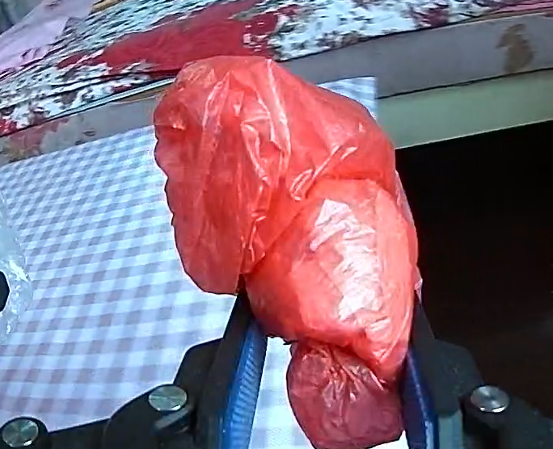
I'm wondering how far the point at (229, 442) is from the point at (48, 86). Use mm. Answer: About 845 mm apart.
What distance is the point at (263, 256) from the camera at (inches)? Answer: 3.8 in or so.
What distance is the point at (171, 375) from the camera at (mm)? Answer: It's about 328 mm away.
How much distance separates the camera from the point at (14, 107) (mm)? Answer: Its depth is about 787 mm.
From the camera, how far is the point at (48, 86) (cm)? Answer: 77.7 cm.
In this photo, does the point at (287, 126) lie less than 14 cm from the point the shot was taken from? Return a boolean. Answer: True
